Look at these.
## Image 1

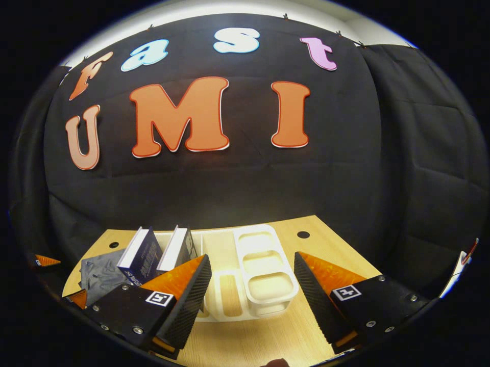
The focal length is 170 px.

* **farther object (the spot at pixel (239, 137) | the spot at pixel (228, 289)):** the spot at pixel (239, 137)
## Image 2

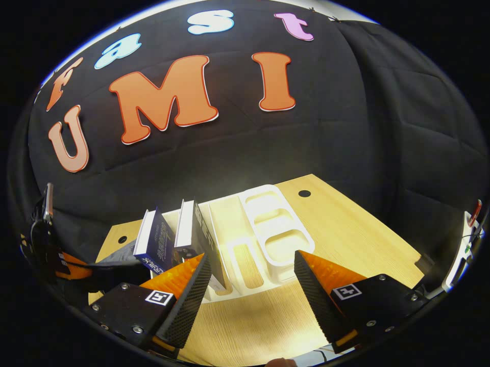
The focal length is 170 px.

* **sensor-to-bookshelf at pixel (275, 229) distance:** 32 centimeters
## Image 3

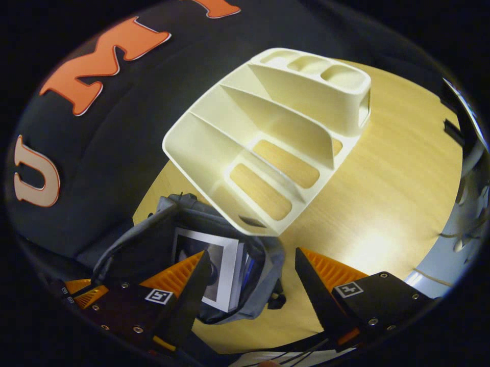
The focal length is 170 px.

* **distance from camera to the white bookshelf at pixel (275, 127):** 29 centimeters
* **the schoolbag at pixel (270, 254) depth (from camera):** 22 centimeters
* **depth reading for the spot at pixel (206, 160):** 34 centimeters
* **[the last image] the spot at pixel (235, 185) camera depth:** 36 centimeters
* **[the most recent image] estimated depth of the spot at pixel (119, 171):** 49 centimeters
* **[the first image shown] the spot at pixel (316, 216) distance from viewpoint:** 70 centimeters
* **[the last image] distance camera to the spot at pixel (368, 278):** 6 centimeters
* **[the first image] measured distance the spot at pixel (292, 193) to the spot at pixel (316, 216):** 18 centimeters
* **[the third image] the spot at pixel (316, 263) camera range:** 10 centimeters
